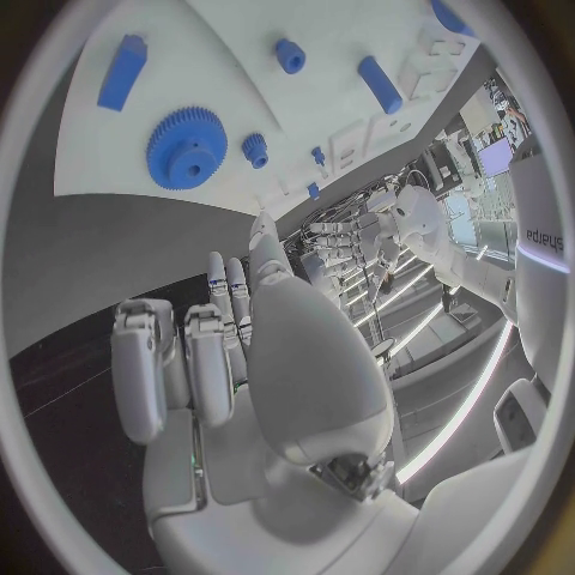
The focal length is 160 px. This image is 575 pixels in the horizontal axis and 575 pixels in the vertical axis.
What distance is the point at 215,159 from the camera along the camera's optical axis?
10.2 cm

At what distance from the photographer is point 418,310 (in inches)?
137.67

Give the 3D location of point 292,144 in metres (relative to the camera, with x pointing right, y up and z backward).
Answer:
(0.012, 0.134, -0.159)

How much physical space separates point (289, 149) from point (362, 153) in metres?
0.172

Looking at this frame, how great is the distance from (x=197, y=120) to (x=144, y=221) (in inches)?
4.56

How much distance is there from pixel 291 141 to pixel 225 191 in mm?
92

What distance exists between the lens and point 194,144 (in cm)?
8.4

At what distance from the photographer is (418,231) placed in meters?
0.266

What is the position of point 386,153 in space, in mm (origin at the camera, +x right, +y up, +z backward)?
(251, 260, -289)

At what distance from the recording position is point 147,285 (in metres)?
0.291

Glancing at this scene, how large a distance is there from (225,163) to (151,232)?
118 millimetres

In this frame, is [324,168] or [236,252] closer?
[324,168]

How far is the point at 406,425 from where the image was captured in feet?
6.451

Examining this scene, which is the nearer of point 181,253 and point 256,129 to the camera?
point 256,129

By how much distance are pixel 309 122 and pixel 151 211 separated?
7.13 inches

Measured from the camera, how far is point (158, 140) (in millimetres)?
68

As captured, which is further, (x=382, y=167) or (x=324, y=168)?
(x=382, y=167)

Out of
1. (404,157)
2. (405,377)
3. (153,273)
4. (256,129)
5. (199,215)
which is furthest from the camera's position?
(405,377)

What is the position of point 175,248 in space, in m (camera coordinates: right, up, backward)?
(-0.182, 0.055, -0.239)

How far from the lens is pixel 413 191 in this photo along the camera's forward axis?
0.816 feet

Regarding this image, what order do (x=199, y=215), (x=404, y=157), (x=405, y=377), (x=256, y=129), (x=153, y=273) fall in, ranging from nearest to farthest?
(x=256, y=129) → (x=199, y=215) → (x=153, y=273) → (x=404, y=157) → (x=405, y=377)

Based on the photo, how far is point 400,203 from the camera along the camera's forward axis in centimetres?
26.8

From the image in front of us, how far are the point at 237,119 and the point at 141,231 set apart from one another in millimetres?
148
